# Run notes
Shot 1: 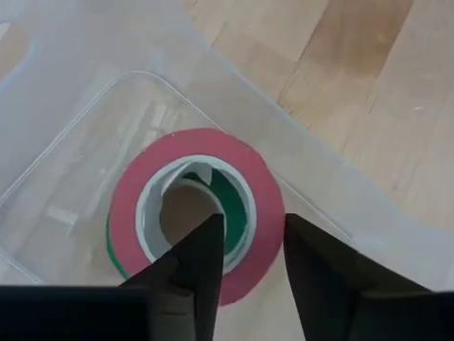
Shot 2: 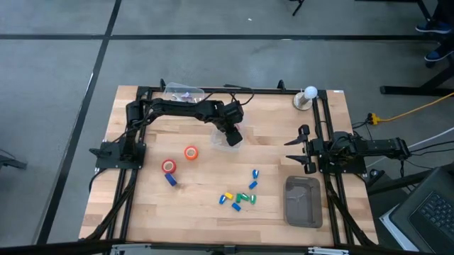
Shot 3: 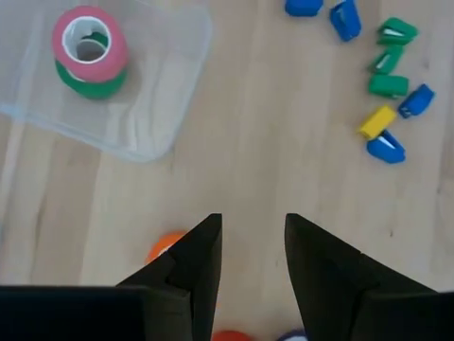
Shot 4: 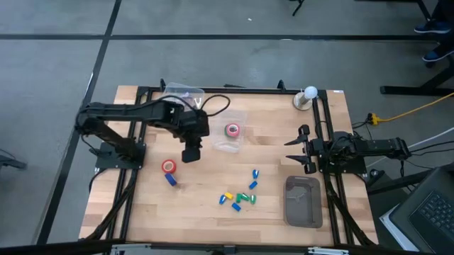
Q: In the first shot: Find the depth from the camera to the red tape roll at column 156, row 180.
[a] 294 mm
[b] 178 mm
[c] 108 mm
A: [c]
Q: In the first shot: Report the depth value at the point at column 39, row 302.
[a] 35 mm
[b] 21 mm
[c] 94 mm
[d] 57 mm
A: [a]
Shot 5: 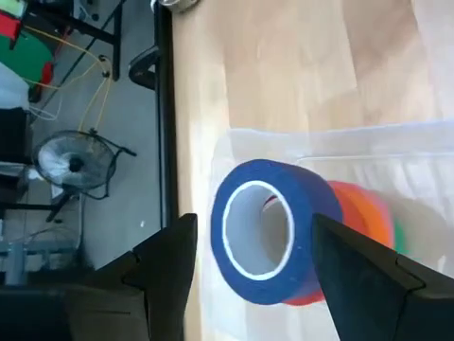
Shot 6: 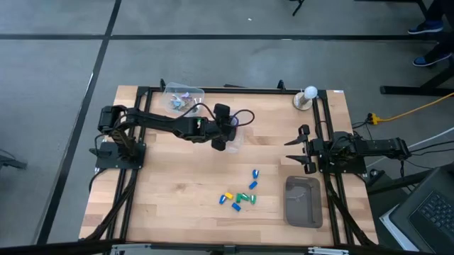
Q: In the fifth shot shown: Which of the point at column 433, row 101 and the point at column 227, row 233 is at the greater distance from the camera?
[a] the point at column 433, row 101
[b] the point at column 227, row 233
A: [a]
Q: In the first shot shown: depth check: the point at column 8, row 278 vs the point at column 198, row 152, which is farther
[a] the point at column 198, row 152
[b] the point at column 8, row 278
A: [b]
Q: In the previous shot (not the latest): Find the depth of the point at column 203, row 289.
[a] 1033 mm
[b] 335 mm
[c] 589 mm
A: [b]
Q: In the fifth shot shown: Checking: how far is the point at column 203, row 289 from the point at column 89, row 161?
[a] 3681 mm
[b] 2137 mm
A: [b]
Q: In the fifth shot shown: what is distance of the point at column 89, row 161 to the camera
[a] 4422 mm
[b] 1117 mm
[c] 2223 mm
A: [c]
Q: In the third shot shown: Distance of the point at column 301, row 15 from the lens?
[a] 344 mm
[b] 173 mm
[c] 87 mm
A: [a]
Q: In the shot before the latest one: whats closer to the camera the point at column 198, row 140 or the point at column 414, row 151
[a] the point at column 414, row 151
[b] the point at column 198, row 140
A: [a]
